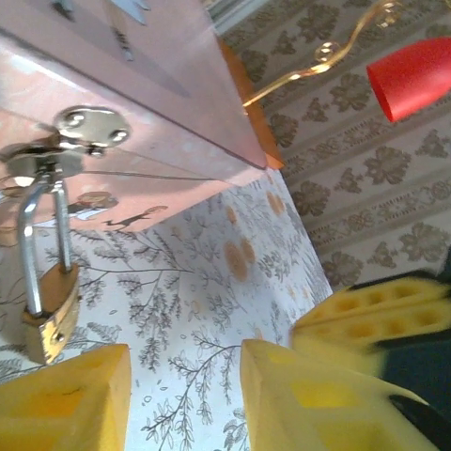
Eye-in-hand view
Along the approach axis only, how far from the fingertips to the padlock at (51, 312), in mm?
27 mm
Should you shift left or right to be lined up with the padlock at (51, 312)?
Left
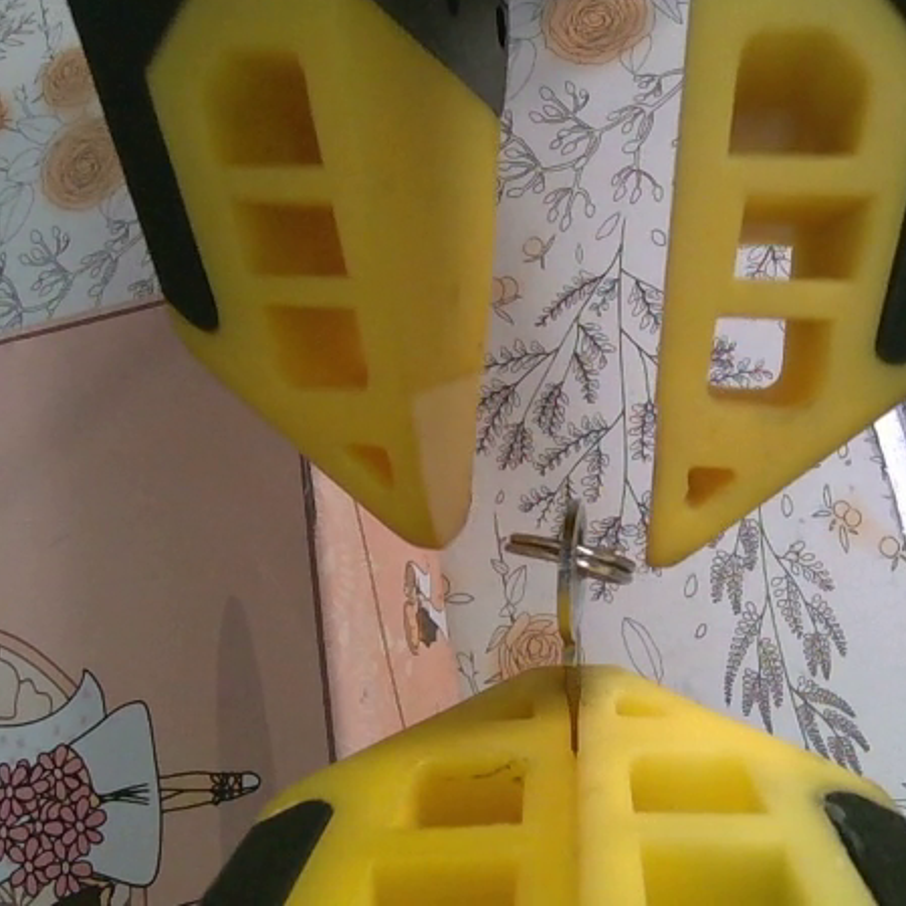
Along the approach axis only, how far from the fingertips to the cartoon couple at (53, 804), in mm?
41 mm
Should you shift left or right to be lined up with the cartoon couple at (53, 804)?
Left
